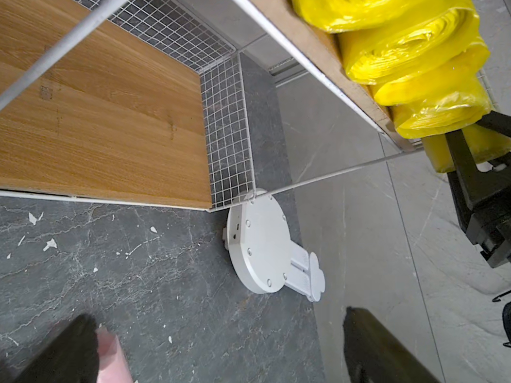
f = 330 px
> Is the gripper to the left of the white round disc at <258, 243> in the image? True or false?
True
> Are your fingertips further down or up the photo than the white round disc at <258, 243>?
In the photo, the fingertips appear further down.
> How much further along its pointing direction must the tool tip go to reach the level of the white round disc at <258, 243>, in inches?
10.3 inches in the pointing direction.
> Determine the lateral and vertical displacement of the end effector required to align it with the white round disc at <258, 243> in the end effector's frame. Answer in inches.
Move 1.8 inches to the right and 8.0 inches down.
